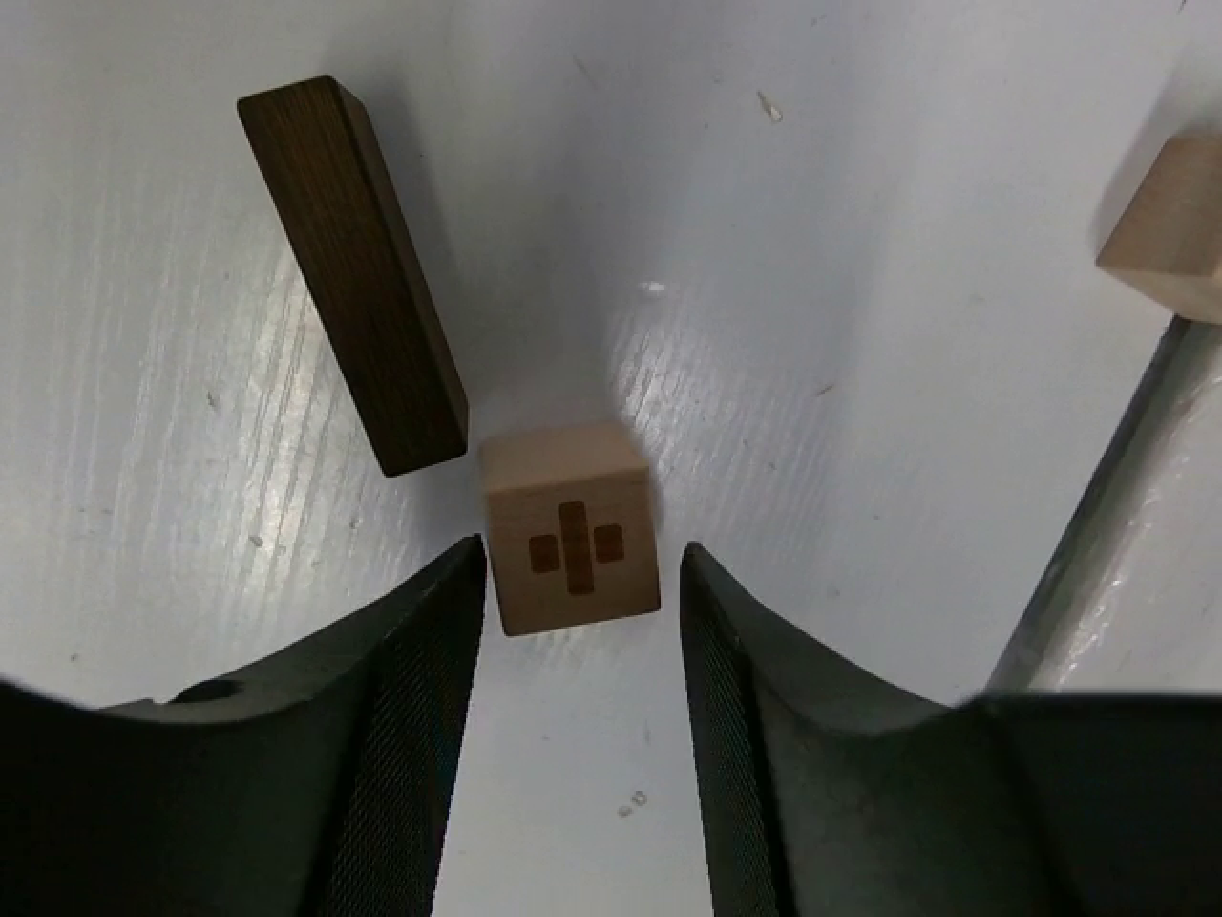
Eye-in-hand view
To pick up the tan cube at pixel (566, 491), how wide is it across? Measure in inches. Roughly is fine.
1 inch
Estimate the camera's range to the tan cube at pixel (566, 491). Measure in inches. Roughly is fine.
5 inches
